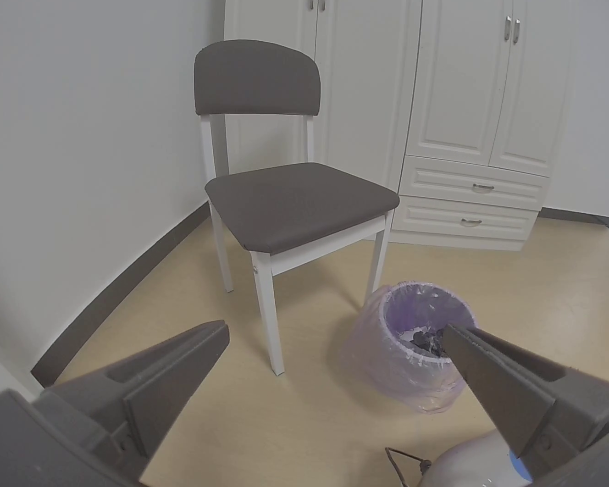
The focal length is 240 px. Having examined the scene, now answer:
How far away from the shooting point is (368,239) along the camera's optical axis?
117.5 cm

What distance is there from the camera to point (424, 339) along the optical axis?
0.441m

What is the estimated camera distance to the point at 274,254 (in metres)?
0.402

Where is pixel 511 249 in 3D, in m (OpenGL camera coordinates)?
(1.116, -0.069, -1.017)

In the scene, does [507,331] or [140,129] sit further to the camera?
[140,129]

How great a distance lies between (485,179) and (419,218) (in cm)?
35.9

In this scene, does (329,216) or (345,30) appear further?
(345,30)

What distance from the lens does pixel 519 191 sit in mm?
834

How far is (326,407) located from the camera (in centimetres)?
53.4

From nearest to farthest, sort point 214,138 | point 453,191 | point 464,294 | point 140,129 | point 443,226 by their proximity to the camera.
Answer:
point 140,129, point 464,294, point 453,191, point 443,226, point 214,138

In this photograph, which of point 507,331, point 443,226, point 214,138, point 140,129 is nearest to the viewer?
point 507,331

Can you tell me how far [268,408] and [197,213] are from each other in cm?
101.9

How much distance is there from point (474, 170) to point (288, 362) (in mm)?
1033

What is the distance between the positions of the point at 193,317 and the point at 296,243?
0.578 m

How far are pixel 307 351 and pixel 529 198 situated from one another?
1211mm

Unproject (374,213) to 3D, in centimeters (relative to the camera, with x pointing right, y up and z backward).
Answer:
(14.5, 6.1, -47.6)

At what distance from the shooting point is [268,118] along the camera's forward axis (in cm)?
90.7

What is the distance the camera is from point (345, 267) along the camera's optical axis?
0.999m

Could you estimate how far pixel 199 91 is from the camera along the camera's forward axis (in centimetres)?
49.2

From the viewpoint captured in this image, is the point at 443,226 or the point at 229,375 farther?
the point at 443,226

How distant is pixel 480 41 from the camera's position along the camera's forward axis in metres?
0.550

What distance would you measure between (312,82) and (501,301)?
108.3 cm

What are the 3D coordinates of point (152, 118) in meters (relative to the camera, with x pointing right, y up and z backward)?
(-0.615, 0.468, -0.777)
